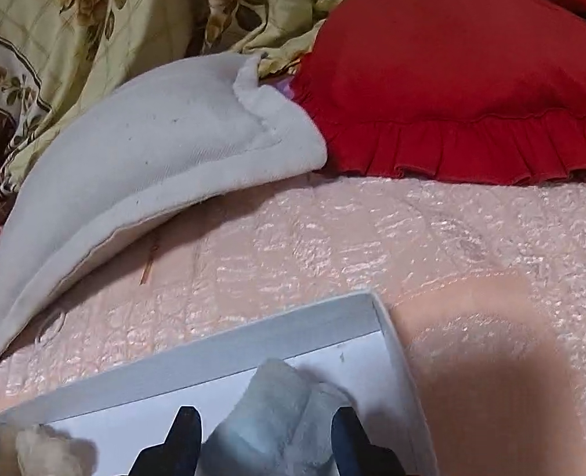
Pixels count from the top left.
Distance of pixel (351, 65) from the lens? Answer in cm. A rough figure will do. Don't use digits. twenty-six centimetres
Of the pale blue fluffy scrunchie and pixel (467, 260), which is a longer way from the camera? pixel (467, 260)
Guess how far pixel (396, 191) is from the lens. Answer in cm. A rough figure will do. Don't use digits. twenty-three centimetres
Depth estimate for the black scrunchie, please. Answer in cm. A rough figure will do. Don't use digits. not in frame
